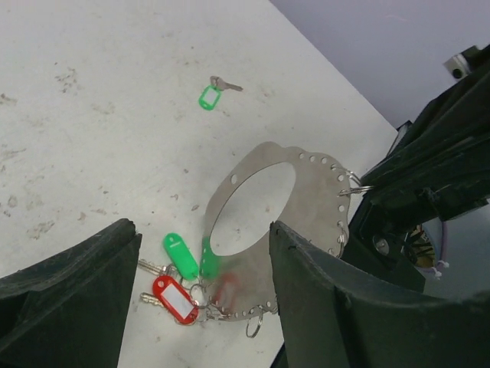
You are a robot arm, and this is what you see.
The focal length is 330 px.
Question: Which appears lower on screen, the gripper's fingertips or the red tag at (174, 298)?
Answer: The red tag at (174, 298).

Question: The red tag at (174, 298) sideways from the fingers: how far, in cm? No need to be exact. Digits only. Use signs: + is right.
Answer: -3

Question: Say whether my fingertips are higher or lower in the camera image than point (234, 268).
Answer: Higher.

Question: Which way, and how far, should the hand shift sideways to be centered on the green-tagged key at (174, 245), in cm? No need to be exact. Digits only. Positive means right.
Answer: -3

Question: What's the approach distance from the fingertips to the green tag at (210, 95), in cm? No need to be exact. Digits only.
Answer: 30

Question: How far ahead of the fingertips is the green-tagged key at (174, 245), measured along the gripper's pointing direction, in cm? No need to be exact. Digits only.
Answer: 7

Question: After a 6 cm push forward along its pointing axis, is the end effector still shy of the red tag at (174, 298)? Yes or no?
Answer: No.

